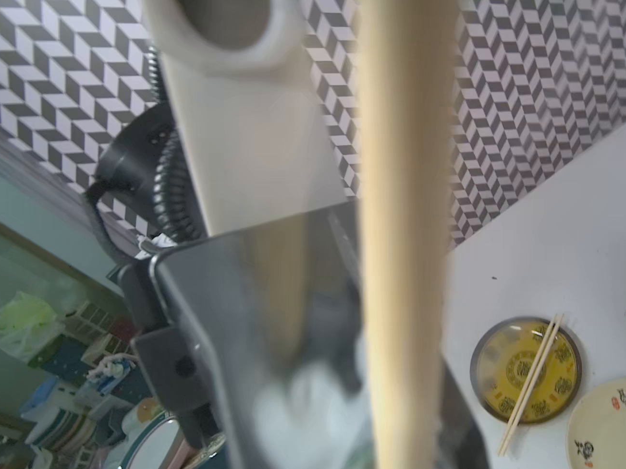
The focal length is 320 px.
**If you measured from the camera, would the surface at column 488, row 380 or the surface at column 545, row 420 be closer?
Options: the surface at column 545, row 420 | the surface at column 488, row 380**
the surface at column 545, row 420

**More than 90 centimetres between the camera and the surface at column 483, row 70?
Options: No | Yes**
No

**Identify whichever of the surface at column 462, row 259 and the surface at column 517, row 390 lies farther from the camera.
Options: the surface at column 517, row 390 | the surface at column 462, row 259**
the surface at column 462, row 259

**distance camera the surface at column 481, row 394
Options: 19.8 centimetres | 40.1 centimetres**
40.1 centimetres

